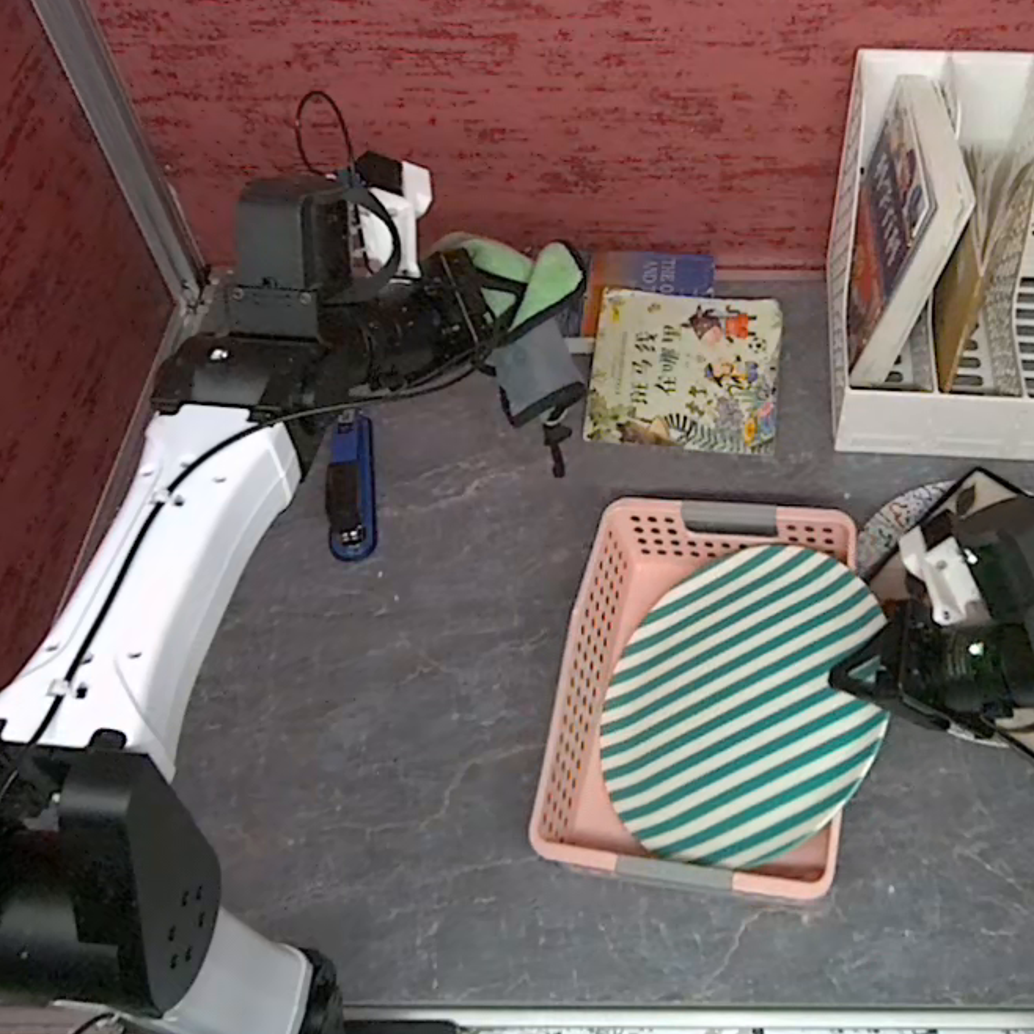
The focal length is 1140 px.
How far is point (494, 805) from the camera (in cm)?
87.5
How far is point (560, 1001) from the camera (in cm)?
79.0
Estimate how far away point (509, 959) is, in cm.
80.5
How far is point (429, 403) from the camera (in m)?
1.121
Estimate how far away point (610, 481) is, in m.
1.062
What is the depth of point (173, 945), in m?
0.454
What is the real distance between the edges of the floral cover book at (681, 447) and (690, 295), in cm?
16.2
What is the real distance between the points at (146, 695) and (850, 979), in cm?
56.5
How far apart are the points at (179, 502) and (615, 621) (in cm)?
49.7
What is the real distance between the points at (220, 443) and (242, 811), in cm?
46.5
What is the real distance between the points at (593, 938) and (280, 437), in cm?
47.2
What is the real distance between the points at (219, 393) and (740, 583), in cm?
48.3
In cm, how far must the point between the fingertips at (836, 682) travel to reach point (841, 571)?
8.8
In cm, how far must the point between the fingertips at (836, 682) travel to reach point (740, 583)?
13.1
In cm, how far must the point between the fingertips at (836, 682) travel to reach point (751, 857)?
13.4
